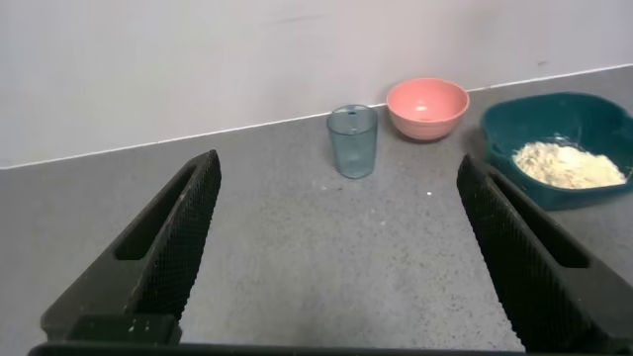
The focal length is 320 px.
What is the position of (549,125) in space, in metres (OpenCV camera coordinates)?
(0.410, -0.089, 0.542)

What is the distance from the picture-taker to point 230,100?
70.7 cm

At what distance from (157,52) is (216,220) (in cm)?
35.7

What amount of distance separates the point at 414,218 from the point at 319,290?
0.19m

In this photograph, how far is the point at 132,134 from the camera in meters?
0.76

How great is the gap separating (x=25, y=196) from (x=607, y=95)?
1232 millimetres

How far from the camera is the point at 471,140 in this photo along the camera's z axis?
59.9 centimetres

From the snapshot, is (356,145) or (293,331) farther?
(356,145)

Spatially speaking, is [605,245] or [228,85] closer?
[605,245]

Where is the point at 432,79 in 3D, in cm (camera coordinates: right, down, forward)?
(24.4, -19.4, 63.4)

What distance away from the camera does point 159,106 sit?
27.90 inches

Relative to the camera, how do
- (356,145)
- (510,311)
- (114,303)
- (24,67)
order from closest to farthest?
(114,303) → (510,311) → (356,145) → (24,67)

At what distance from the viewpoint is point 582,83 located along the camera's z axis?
656mm

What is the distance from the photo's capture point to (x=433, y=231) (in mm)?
478

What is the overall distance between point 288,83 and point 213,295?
442 mm

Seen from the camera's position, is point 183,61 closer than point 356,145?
No

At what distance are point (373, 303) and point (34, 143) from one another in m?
0.87

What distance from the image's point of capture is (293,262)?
0.48m

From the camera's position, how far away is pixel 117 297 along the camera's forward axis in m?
0.07

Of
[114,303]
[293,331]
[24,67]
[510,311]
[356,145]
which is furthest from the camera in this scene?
[24,67]

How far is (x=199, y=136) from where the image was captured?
2.481 ft

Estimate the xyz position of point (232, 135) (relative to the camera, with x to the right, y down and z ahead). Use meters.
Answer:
(-0.179, -0.094, 0.738)

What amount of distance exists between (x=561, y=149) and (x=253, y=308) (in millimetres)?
541
